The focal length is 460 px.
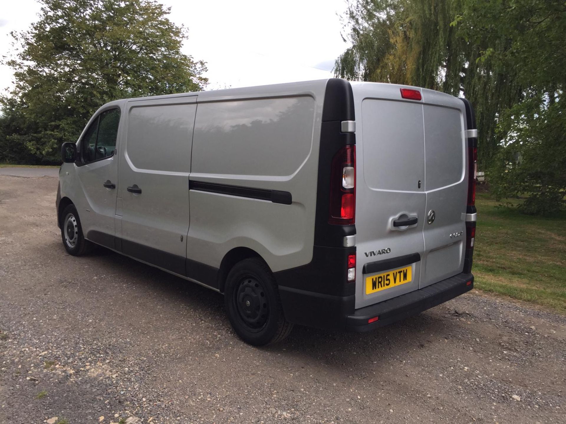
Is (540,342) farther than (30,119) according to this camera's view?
No

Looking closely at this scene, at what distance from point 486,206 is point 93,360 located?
17343 millimetres

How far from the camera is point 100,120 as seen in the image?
19.3ft

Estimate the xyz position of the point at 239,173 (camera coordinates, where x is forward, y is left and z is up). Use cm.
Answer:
(388, 37, 33)

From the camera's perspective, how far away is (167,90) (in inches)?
761

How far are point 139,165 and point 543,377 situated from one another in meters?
4.25

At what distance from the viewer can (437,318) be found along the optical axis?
463 cm

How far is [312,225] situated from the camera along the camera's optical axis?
331cm

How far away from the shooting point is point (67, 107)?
28.5 m

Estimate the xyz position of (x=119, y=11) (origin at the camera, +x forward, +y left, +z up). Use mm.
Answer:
(28516, 10059, 12404)

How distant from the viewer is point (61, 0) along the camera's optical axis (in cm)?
2788

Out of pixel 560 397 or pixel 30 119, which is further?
pixel 30 119

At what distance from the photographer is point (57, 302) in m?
4.76

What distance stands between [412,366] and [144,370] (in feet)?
6.74

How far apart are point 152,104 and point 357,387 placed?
348cm

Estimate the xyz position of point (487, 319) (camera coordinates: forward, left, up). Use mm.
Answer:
(4625, -2047, -1074)

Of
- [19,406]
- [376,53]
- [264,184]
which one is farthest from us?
[376,53]

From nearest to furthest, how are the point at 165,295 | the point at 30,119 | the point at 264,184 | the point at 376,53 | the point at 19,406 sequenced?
the point at 19,406 < the point at 264,184 < the point at 165,295 < the point at 376,53 < the point at 30,119

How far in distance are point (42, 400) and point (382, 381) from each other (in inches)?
92.0

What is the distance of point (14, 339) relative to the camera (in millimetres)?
3904

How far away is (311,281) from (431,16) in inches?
662

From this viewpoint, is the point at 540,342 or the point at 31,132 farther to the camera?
the point at 31,132

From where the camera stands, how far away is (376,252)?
3.41 meters
